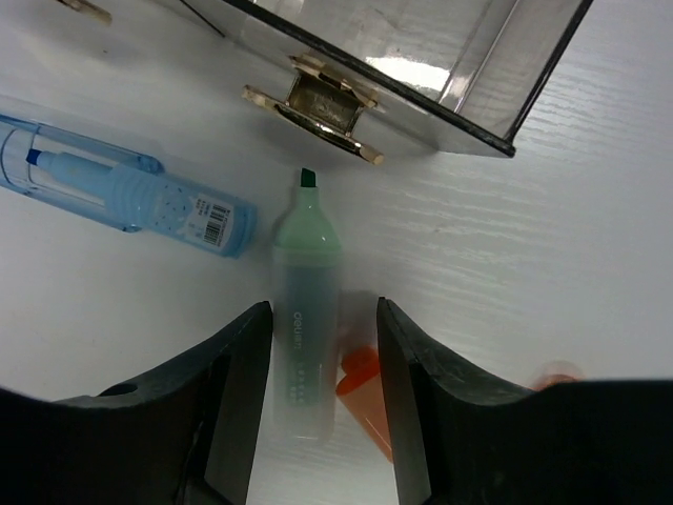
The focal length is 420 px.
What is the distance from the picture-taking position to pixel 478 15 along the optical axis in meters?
0.131

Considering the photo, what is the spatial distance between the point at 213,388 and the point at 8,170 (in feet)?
0.383

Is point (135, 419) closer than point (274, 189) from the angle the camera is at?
Yes

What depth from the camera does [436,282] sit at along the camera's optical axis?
15.4 centimetres

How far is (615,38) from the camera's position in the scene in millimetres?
132

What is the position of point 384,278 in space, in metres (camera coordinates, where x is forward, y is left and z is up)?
(0.154, -0.017, -0.008)

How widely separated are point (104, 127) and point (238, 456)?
0.382ft

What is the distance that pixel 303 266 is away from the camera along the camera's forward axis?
0.461ft

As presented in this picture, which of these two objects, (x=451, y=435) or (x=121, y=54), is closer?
(x=451, y=435)

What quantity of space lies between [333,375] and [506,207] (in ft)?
0.288

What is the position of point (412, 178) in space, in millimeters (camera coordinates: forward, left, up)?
(144, -26, 27)

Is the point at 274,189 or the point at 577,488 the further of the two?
the point at 274,189

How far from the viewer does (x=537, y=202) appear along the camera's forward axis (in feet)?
0.478

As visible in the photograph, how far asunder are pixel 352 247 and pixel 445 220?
1.35 inches

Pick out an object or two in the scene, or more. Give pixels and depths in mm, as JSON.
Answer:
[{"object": "blue marker", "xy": [126, 189], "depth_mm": 135}]

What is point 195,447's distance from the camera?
0.073m

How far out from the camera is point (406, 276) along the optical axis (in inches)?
6.04

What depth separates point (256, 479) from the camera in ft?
0.585
